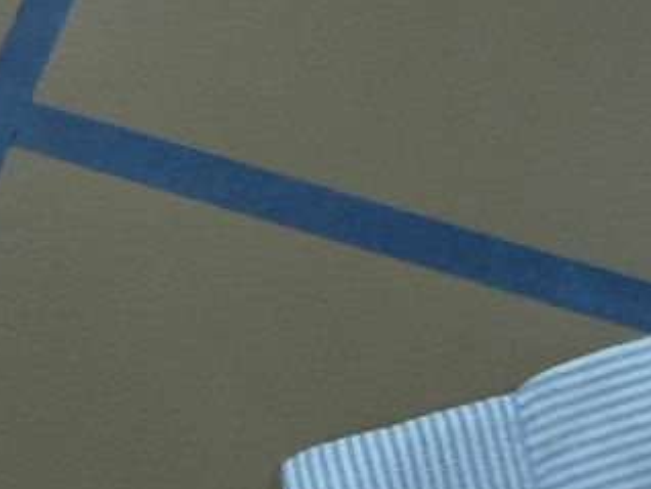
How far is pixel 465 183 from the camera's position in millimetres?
190

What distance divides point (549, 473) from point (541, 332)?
2.7 centimetres

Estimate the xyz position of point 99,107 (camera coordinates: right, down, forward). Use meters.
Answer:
(-0.046, -0.028, 0.193)

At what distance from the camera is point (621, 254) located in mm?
186

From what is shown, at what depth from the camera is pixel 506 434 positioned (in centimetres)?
17.1

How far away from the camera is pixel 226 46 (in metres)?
0.197

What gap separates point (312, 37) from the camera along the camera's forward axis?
7.78 inches

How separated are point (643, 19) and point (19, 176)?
0.133 m

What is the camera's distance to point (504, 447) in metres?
0.170

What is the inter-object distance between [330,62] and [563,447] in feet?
0.291

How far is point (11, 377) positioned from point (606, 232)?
0.117 m

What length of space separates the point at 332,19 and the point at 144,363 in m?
0.080

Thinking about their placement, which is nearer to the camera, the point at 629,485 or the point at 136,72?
the point at 629,485

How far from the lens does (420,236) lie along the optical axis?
0.187 meters

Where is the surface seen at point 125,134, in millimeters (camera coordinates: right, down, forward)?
(-40, -22, 191)

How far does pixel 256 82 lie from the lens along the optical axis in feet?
0.639

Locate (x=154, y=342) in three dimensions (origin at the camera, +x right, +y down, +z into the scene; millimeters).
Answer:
(-32, 18, 181)

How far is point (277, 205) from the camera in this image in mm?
188

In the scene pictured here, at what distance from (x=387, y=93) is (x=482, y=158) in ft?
0.077
